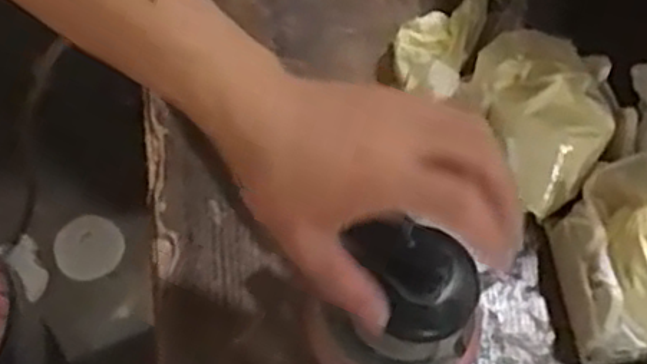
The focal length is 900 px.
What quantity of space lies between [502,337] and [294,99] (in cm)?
25.2

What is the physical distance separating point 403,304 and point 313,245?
0.106 m

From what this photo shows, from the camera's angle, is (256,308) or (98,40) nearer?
(98,40)

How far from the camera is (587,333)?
597 millimetres

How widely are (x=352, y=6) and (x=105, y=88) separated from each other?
0.992 metres

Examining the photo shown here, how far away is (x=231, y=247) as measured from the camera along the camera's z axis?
0.610 m

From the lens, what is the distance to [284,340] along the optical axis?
1.941 ft

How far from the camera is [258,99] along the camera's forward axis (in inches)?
17.80

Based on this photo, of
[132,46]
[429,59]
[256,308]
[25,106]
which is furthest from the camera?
[25,106]

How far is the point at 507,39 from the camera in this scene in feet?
2.170

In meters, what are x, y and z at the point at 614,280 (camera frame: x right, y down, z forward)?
(0.187, 0.063, 0.584)

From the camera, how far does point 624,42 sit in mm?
780

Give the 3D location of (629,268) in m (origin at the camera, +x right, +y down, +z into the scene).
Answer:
(0.196, 0.056, 0.583)

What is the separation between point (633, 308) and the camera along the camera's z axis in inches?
23.01

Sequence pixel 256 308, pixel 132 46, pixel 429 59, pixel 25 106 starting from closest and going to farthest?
pixel 132 46 → pixel 256 308 → pixel 429 59 → pixel 25 106

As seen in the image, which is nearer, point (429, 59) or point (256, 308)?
point (256, 308)

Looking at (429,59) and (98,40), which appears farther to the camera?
(429,59)

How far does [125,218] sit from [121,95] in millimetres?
223

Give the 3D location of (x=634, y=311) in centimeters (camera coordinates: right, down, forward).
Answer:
(20.0, 8.4, 58.5)

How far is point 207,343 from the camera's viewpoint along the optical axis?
0.584m

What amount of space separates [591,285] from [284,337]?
0.205 metres

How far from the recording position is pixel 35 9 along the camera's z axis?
453 mm

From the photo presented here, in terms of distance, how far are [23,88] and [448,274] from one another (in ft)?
4.095
